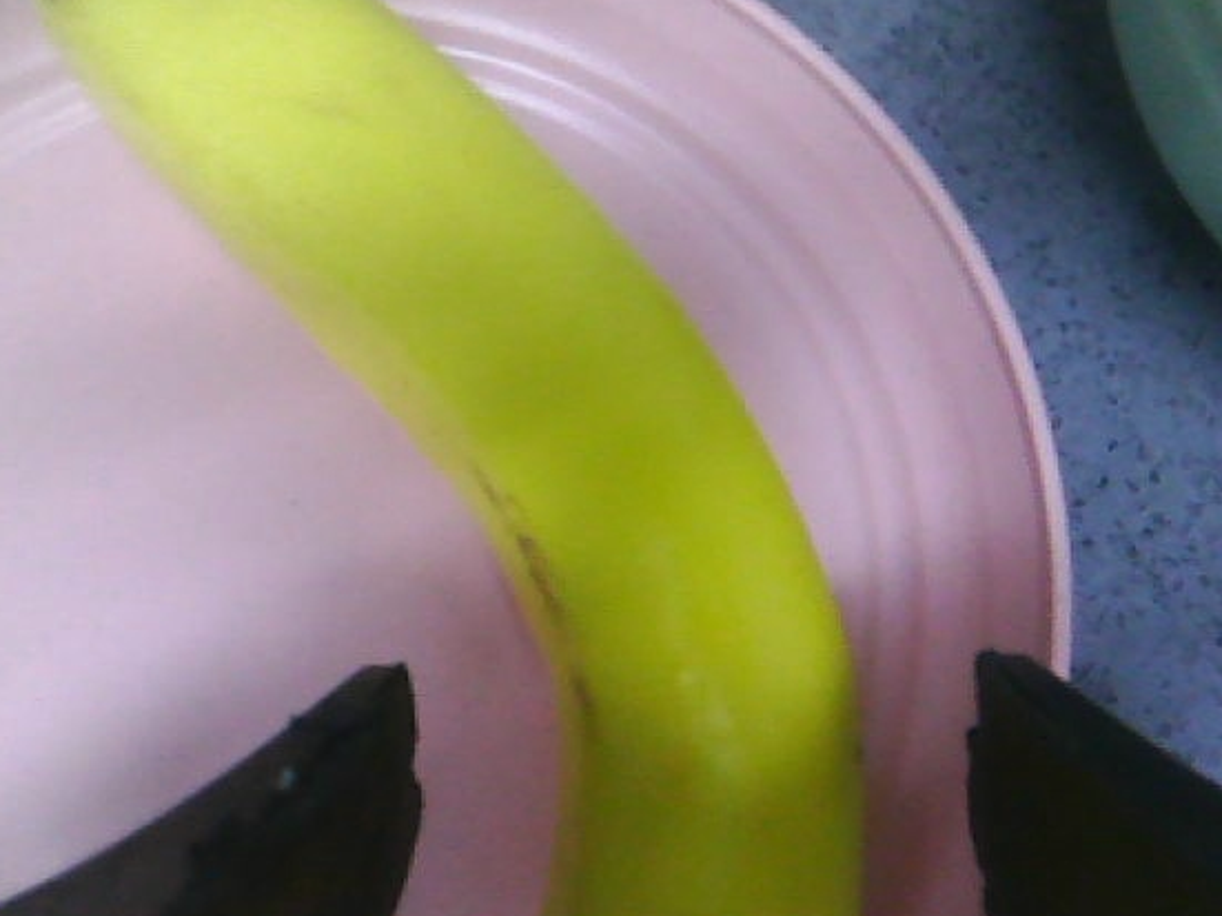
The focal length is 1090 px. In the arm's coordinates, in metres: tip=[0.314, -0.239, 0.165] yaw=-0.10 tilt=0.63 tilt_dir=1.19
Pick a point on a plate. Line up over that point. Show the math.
Plate: at (216, 533)
Where the gripper would land: (686, 789)
Offset right in the picture ≈ -0.057 m
Offset up in the picture ≈ 0.031 m
Picture right, in the arm's axes = (cos(yaw), sin(yaw)) = (cos(-0.10), sin(-0.10)) = (0.995, -0.100)
Picture up, in the arm's axes = (-sin(yaw), cos(yaw)) = (0.100, 0.995)
Move = offset right * picture right + offset up * picture up = -0.057 * (0.995, -0.100) + 0.031 * (0.100, 0.995) = (-0.054, 0.037) m
Target = tip + move = (0.314, -0.239) + (-0.054, 0.037) = (0.260, -0.202) m
Length of the move = sqrt((-0.054)^2 + 0.037^2) = 0.065 m
Lined up to begin with (within 0.02 m)? 0.065 >= 0.02, so no
